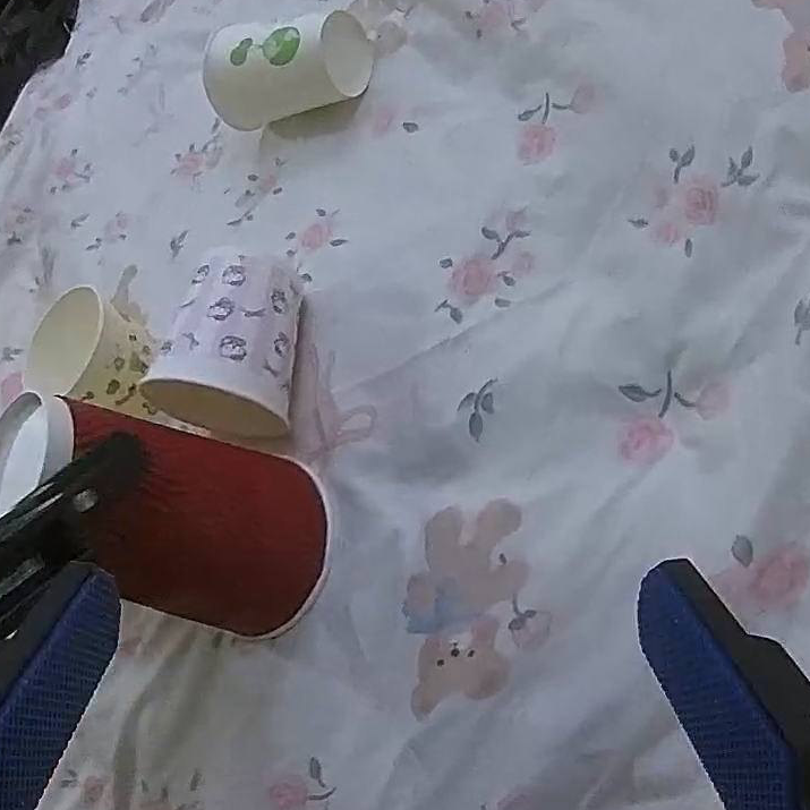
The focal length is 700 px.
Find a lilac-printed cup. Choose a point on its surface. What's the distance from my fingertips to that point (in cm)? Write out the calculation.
Where the fingertips would meet: at (383, 569), depth ≈ 12.9 cm
Lilac-printed cup: at (220, 373), depth ≈ 28.1 cm
Ahead = object depth − fingertip depth = 28.1 − 12.9 = 15.2 cm
Right of the fingertips ≈ -6.5 cm
Down from the fingertips ≈ -3.8 cm
Straight-line distance = √(ahead² + right² + down²) = √(15.2² + (-6.5)² + (-3.8)²) = 17.0 cm
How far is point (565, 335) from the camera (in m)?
0.25
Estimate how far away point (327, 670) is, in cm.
26.3
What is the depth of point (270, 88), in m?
0.37
